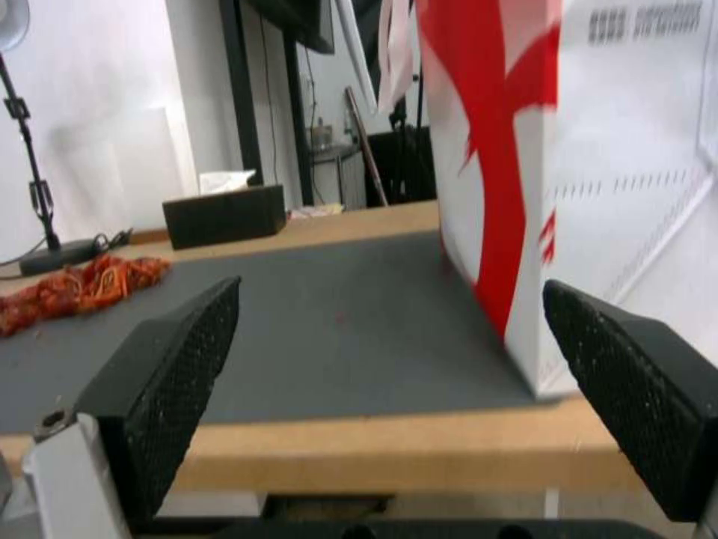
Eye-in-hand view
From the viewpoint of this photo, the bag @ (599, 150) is 19.2cm away.
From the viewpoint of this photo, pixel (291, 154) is 142.0cm away.
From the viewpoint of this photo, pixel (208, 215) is 74.0cm away.
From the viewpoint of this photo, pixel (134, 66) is 84.1cm away.
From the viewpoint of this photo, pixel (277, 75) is 126.8cm away.
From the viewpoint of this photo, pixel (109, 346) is 38.3cm away.
